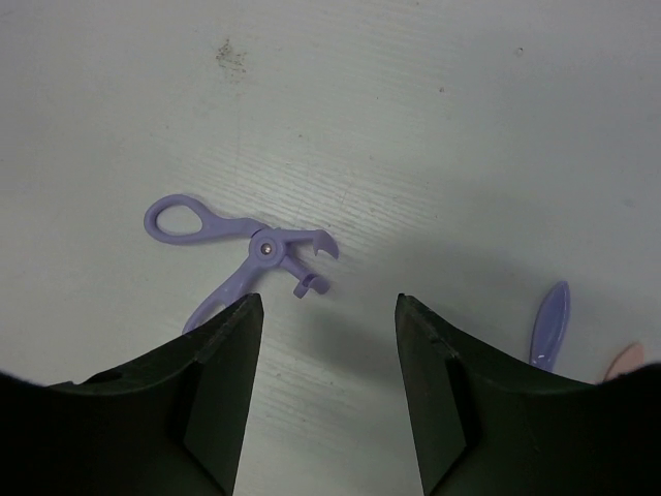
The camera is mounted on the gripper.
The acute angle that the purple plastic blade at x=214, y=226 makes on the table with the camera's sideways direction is 0°.
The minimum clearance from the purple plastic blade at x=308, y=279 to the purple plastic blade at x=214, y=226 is 1.9 centimeters.
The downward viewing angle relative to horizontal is 83°.
